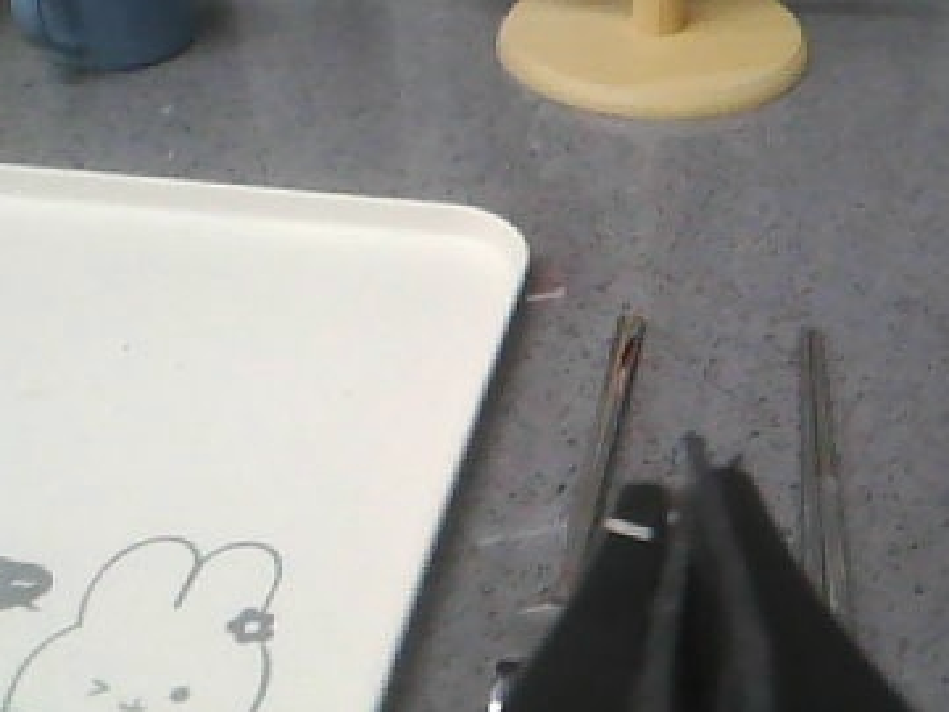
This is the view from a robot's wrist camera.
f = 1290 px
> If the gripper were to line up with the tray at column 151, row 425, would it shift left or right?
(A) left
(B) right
(A)
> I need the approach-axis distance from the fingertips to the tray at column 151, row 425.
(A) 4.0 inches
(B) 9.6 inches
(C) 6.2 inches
(B)
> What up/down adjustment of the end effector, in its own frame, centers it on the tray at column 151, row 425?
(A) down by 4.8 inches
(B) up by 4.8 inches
(A)
